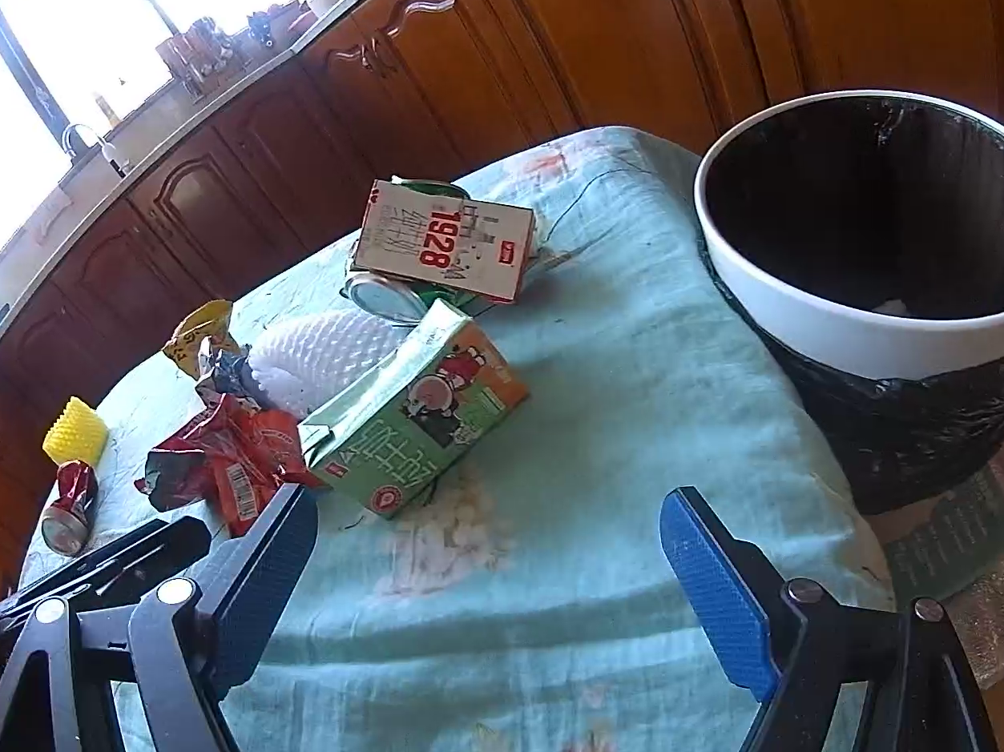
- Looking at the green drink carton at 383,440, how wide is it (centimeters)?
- That'd be about 5.0 cm.
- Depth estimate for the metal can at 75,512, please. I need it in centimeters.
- It's about 33.4 cm away.
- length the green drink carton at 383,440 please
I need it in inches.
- It's 3.3 in long.
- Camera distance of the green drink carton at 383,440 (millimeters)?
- Approximately 184 mm.
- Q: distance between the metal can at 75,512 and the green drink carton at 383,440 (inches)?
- 15.9 in or so.
